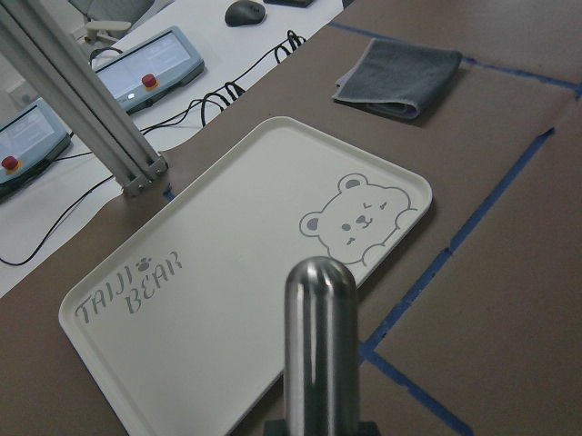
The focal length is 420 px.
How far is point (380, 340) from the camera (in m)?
0.371
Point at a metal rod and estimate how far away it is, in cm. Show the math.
Position in the image: (322, 397)
Opposite edges: (285, 346), (356, 346)
Size in pixels = 356 - 285 = 71 px
Physical size: about 2.0 cm
Depth = focal length * physical size / size in pixels = 420 * 2.0 / 71 = 11.8 cm
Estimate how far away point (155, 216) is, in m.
0.529
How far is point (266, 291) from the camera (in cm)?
43.1
